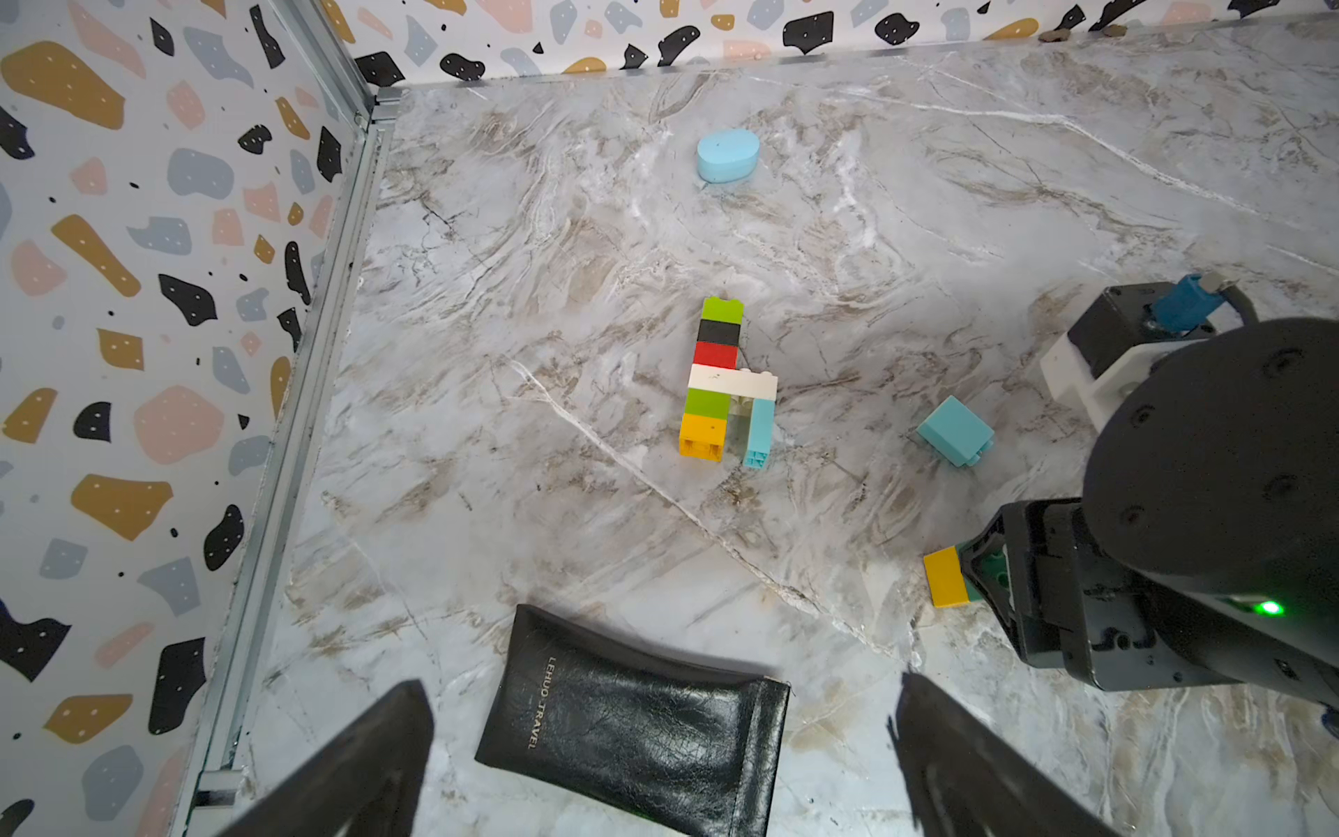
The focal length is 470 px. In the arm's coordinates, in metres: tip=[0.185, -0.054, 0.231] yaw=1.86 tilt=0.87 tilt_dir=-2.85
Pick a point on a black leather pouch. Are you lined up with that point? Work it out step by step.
Black leather pouch: pixel (653, 734)
Spot straight below the gripper: (665, 667)
Offset right in the image ≈ -0.008 m
Offset up in the image ≈ -0.034 m
Image right, in the arm's axes = (cos(yaw), sin(yaw)) = (cos(1.86), sin(1.86)) = (-0.285, 0.958)
Image up, in the arm's axes = (-sin(yaw), cos(yaw)) = (-0.958, -0.285)
Move = offset right · image right + offset up · image up = -0.008 · (-0.285, 0.958) + (-0.034) · (-0.958, -0.285) = (0.035, 0.002) m
New position = tip + move = (0.185, -0.054) + (0.035, 0.002) = (0.220, -0.052) m
Distance to move = √(0.035² + 0.002²) = 0.035 m
Lined up (within 0.02 m)? 0.035 ≥ 0.02, so no
